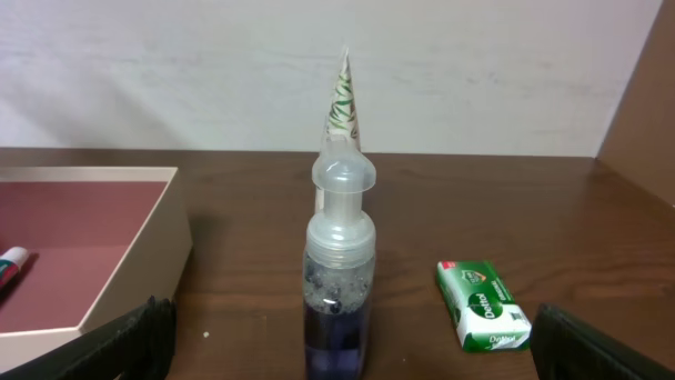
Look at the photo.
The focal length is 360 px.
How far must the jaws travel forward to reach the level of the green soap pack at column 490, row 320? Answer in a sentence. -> It's 147 mm.
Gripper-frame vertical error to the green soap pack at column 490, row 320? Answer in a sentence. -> Move the gripper 134 mm down.
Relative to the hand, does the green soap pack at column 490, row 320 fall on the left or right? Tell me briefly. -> Going by the photo, right.
